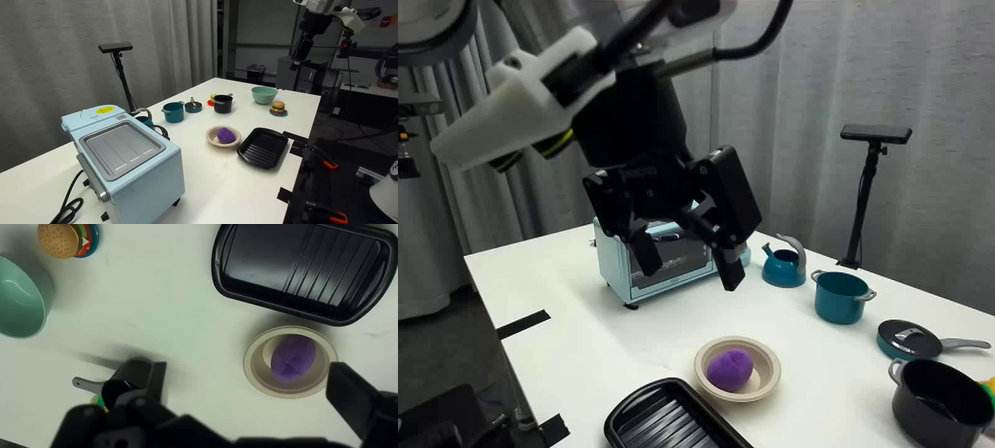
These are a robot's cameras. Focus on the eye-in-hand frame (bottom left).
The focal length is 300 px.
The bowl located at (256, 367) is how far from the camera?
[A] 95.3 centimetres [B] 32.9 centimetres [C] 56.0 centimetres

C

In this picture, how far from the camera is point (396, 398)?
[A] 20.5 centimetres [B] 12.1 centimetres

B

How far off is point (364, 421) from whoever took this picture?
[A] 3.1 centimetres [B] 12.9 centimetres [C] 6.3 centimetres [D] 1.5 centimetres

B

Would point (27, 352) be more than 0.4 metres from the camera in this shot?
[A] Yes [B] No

A

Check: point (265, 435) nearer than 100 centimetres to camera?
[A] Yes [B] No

A

